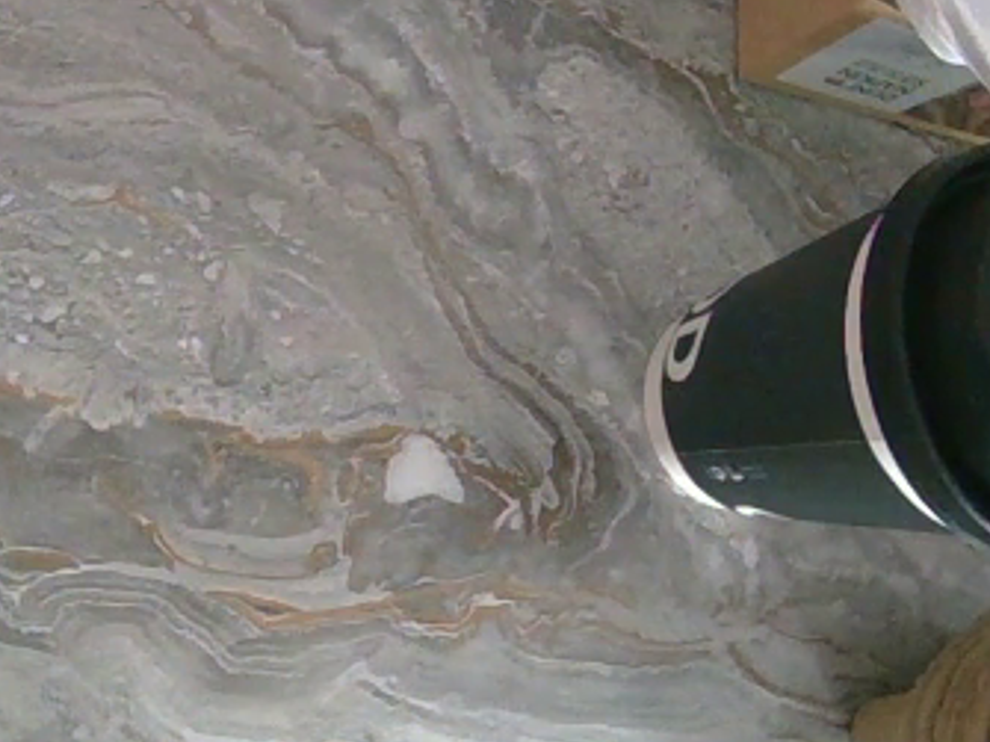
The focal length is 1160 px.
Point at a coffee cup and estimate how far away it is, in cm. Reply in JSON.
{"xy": [944, 359], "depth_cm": 22.4}
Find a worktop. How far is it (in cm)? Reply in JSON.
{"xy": [116, 285], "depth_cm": 27.0}
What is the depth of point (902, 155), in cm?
38.5
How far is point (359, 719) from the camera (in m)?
0.282
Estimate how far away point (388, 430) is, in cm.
29.5
